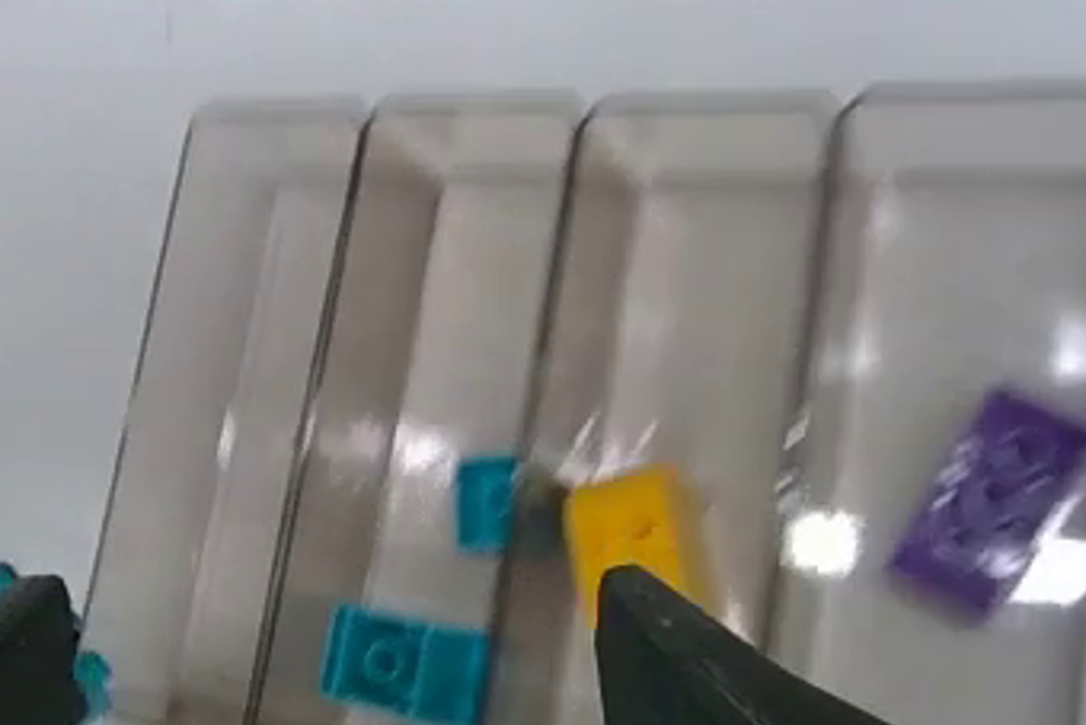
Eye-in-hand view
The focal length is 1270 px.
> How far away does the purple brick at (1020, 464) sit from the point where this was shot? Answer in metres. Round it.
It's roughly 0.35 metres from the lens.
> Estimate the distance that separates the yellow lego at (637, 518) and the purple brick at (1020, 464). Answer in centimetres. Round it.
approx 11 centimetres
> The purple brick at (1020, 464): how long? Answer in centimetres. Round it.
Roughly 6 centimetres at its longest.
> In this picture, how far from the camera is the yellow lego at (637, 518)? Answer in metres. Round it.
Its depth is about 0.38 metres.
